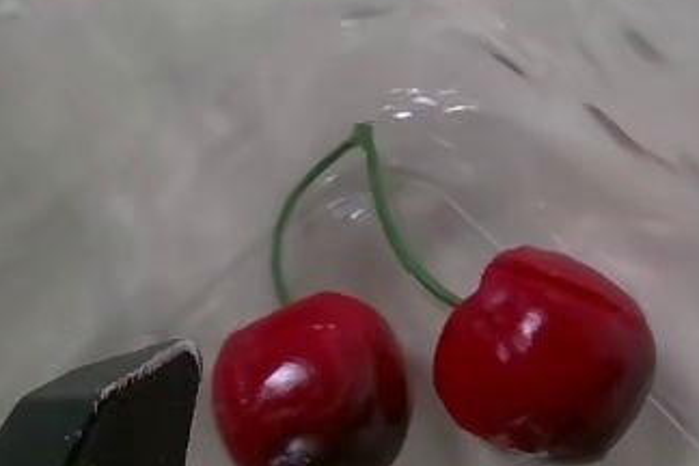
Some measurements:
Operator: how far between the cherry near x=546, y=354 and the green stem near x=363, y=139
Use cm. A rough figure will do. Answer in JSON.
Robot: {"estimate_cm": 6}
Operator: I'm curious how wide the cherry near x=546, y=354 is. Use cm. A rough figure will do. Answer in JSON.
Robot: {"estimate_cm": 3}
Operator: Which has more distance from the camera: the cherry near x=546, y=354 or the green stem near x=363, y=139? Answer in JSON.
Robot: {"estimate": "green stem"}
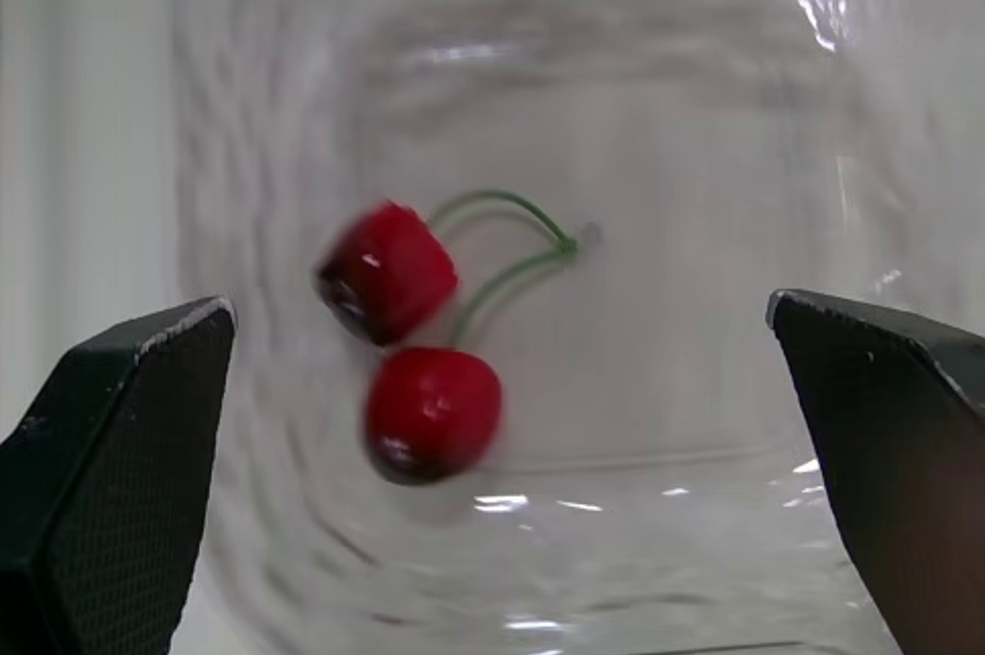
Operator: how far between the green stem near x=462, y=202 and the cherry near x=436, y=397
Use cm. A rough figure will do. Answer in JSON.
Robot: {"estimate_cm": 5}
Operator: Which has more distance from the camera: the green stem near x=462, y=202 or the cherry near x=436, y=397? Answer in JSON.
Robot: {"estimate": "green stem"}
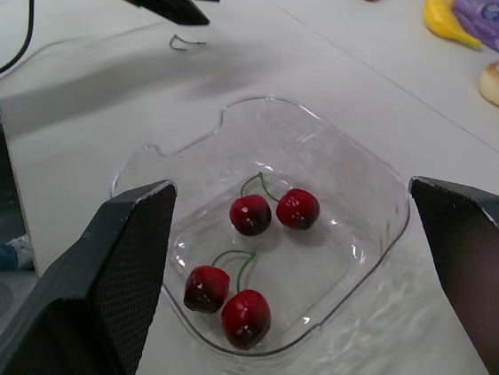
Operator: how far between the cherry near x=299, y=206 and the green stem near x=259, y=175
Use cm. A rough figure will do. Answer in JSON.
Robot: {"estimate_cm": 6}
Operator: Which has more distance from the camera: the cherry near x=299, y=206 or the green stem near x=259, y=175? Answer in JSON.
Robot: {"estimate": "green stem"}
